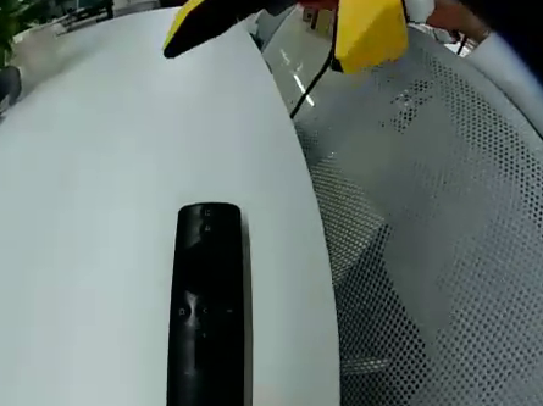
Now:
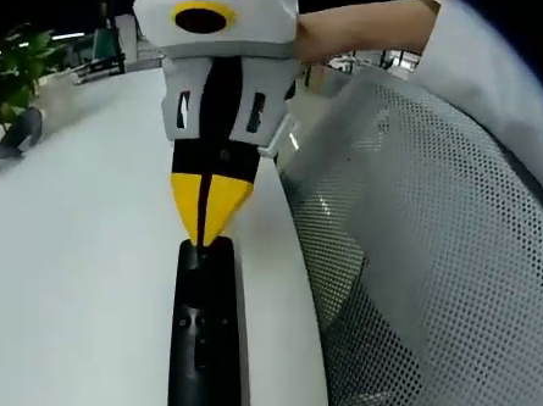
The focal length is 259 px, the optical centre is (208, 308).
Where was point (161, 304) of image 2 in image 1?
[159, 284]
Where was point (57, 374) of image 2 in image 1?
[53, 368]
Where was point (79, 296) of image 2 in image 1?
[68, 277]
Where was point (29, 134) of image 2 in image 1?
[8, 94]
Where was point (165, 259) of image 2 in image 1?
[161, 228]
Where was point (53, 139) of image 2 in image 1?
[35, 95]
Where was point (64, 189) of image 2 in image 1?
[47, 150]
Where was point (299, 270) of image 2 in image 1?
[316, 243]
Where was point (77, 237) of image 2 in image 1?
[62, 205]
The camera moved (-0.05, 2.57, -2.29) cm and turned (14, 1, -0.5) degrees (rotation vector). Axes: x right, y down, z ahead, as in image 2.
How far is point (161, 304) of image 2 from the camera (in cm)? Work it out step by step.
Same point in image 1: (159, 284)
Lens distortion: small
Without the rotation = (159, 284) rotated by (-14, -1, 0.5) degrees = (154, 347)
Parallax in y = 347 - 304 = 43 px
Pixels from centre = 347 - 308 = 39 px
Depth = (focal length × move down - pixels from centre × move ahead) / parallax = (259 × 2.57 - 39 × (-2.29)) / 43 = (665.63 - (-89.31)) / 43 = 754.94 / 43 = 17.6 cm
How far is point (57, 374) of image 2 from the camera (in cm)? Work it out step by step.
Same point in image 1: (53, 368)
Lens distortion: too large to triangulate
Depth ≈ 14.9 cm
